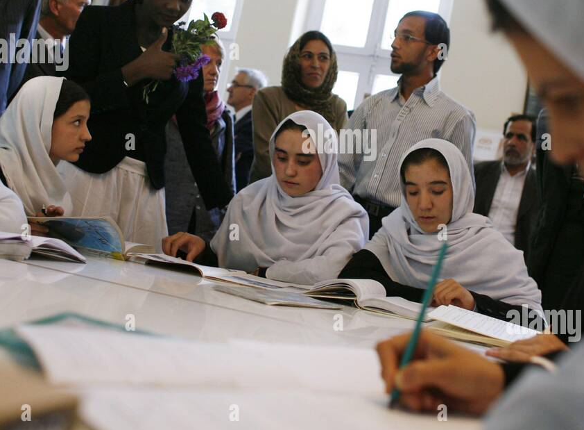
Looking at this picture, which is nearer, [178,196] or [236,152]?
[178,196]

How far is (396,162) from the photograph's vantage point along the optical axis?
328 centimetres

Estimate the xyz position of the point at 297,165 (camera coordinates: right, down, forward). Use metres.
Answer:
(0.02, -0.20, 2.86)

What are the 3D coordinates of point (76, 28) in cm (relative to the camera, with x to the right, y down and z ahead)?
(-85, -73, 280)

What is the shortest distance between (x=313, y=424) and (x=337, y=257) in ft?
6.28

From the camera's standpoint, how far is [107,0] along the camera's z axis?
310 inches

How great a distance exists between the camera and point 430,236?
2562 millimetres

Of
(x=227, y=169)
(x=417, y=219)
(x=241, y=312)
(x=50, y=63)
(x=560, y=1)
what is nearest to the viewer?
(x=560, y=1)

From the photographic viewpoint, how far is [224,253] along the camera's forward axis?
113 inches

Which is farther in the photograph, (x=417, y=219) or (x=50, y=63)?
(x=50, y=63)

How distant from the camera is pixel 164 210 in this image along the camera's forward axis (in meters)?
2.93

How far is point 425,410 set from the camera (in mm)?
802

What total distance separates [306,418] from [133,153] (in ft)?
7.43

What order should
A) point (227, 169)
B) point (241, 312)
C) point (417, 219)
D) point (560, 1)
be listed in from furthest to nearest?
1. point (227, 169)
2. point (417, 219)
3. point (241, 312)
4. point (560, 1)

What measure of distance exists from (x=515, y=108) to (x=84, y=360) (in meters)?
6.16

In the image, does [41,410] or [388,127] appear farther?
[388,127]

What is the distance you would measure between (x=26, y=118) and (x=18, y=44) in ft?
2.64

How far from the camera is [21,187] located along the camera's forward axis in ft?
8.39

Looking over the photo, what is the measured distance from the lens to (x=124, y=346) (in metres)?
0.89

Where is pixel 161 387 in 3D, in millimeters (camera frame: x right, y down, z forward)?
(-135, 179, 757)

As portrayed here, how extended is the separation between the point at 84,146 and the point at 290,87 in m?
1.36

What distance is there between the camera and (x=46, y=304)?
1.20m

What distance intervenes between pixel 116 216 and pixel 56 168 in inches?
12.7
